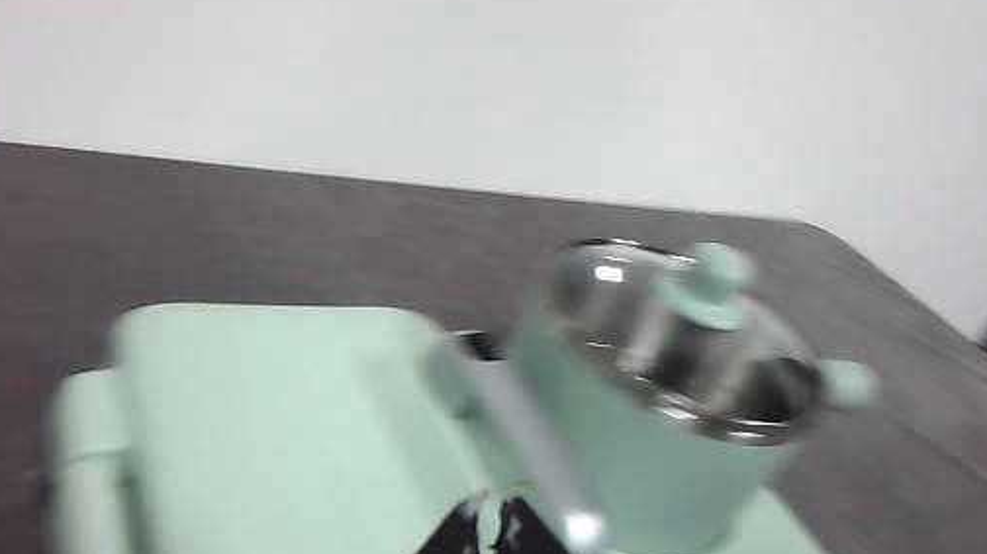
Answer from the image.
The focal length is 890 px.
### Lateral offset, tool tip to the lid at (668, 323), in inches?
right by 3.4 inches

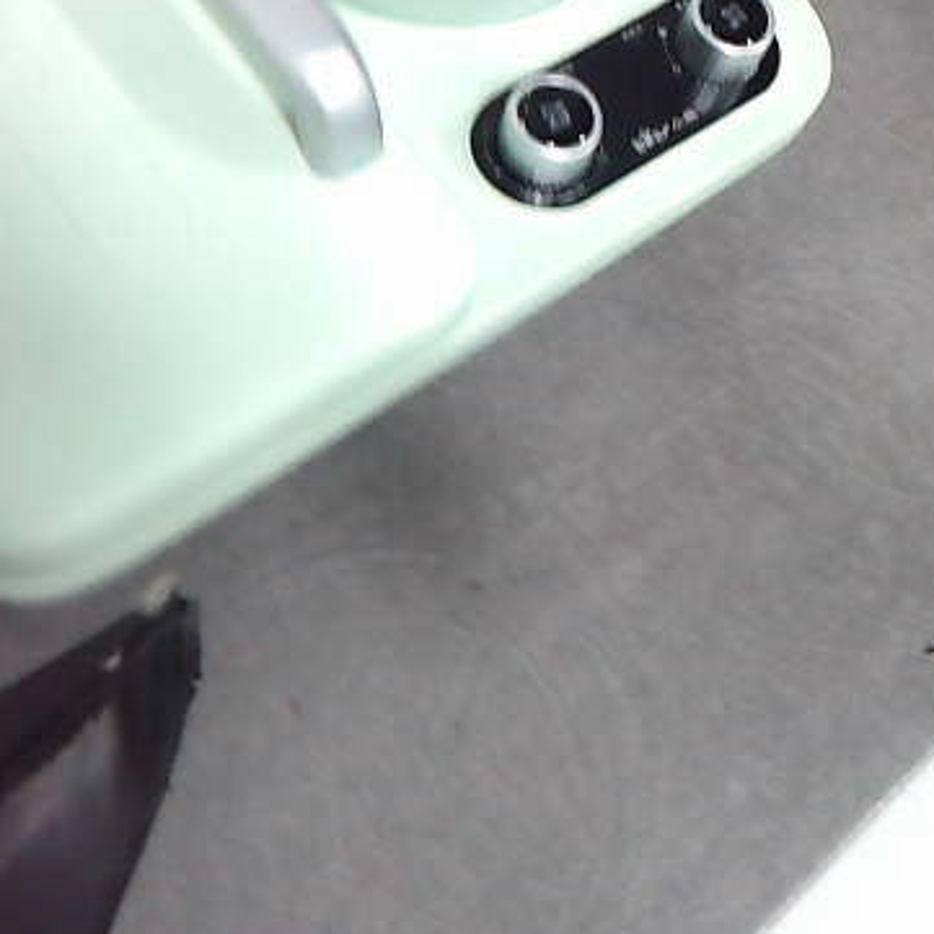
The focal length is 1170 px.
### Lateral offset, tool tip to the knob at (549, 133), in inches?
left by 0.4 inches

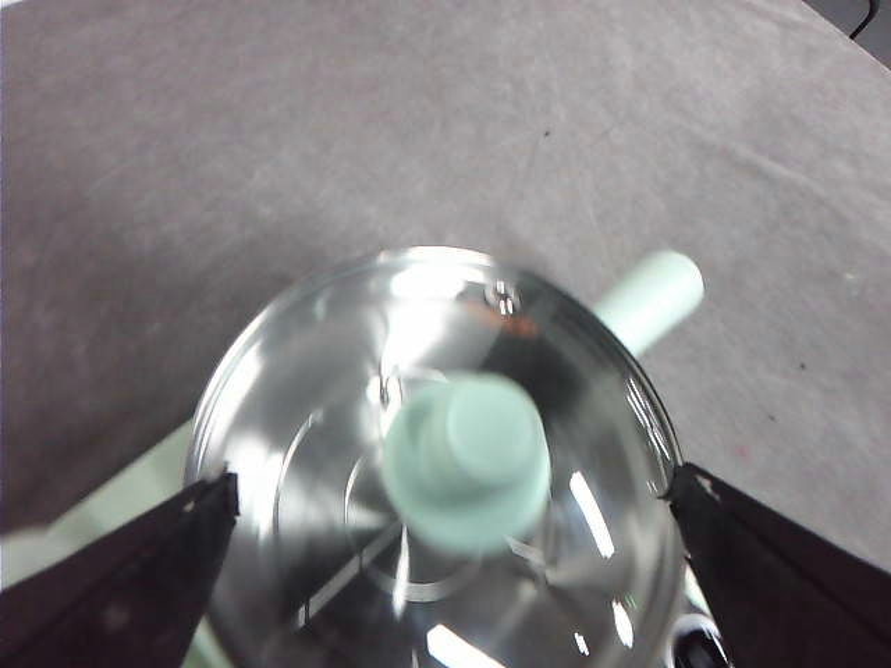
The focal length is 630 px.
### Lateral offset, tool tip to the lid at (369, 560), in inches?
left by 1.2 inches

